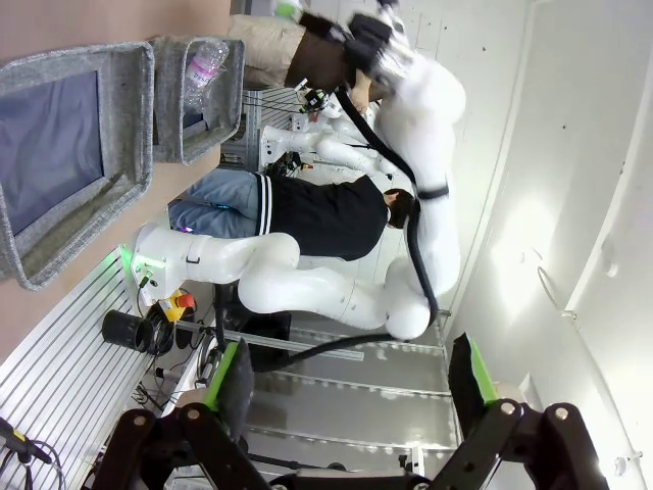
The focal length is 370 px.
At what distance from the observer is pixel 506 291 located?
9.223 feet

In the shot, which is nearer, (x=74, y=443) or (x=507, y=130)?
(x=74, y=443)

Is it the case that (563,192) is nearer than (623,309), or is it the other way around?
(623,309)

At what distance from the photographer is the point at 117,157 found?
0.478 metres

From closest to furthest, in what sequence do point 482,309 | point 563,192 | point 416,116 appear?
point 416,116
point 563,192
point 482,309

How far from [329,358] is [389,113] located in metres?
3.200

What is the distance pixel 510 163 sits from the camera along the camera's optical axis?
9.679 feet

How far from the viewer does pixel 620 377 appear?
1333mm

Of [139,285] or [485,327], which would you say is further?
[485,327]

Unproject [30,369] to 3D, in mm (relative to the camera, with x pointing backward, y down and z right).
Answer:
(-481, 212, -534)

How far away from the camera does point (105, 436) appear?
0.725 m

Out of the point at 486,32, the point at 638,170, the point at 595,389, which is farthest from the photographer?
the point at 486,32

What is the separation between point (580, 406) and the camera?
5.238 ft

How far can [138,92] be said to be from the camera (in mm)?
434

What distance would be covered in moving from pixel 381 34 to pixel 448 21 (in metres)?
2.804

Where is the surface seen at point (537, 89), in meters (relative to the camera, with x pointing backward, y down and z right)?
(-2.459, -1.299, 1.679)

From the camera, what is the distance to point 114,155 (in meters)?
0.473

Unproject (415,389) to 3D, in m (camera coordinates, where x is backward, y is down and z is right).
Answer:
(-3.235, 1.296, 0.811)

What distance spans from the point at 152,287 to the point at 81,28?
2.180ft

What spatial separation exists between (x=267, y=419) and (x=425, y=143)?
291.2cm

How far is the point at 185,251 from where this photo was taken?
2.724ft

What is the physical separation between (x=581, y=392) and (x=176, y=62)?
2.271 m

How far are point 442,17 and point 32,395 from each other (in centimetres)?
343.1
